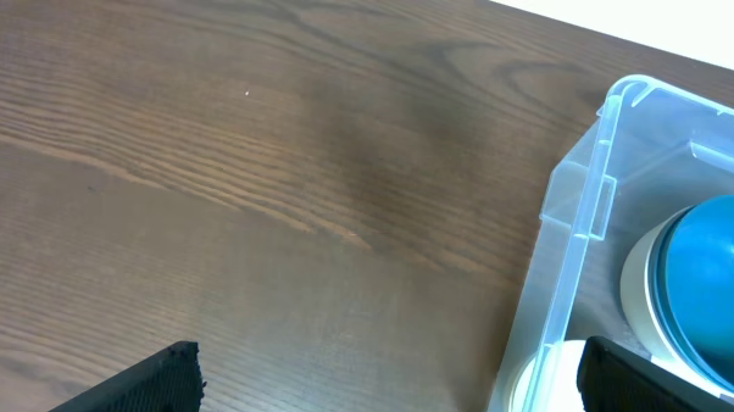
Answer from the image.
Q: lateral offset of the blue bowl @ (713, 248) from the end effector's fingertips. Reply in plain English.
My estimate is 324 millimetres right.
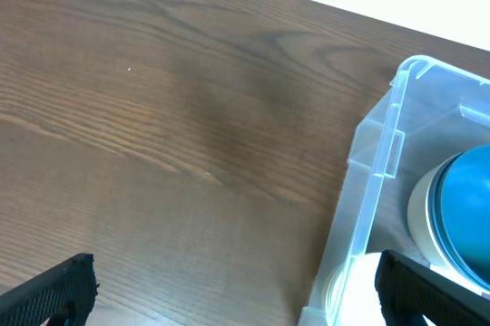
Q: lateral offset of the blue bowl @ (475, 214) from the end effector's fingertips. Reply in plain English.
My estimate is 317 millimetres right.
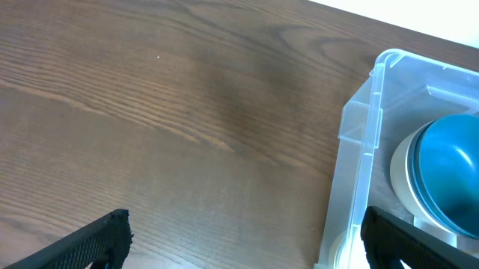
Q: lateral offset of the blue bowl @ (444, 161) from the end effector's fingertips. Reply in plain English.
My estimate is 322 millimetres right.
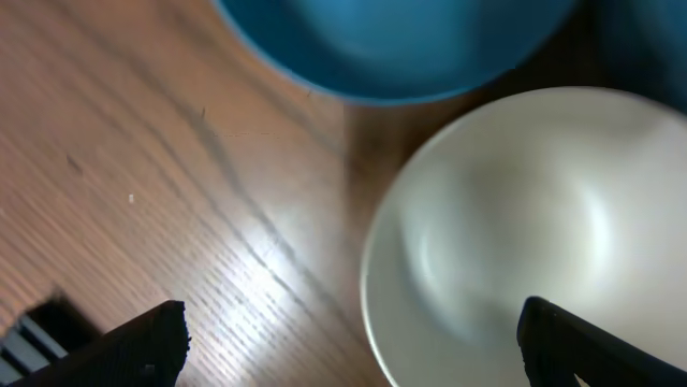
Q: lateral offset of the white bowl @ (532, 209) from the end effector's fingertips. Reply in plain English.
My estimate is 113 millimetres right.
